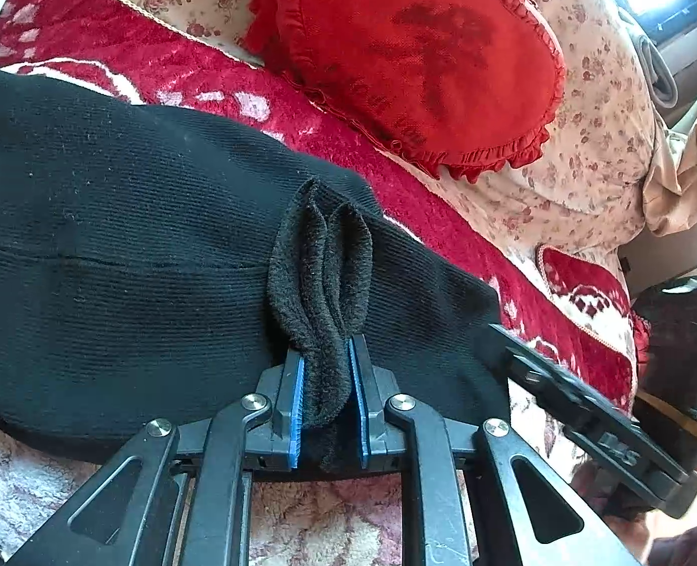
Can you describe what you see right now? My gripper is holding a pinched fold of dark ribbed fabric that lies on a patterned cover, with a frilled cushion and floral upholstery behind it and another gripper-like device at the right.
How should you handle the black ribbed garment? Keep a gentle but firm grip on the pinched fabric and move it slowly so it doesn't slip out or get stretched.
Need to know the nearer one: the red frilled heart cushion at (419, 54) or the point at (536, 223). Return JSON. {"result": "red frilled heart cushion at (419, 54)"}
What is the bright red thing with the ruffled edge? It is a plush cushion with a frilly border.
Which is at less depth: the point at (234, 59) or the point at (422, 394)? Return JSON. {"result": "point at (422, 394)"}
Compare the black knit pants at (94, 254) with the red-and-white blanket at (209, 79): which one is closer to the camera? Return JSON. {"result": "black knit pants"}
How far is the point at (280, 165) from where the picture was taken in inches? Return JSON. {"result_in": 5.3}
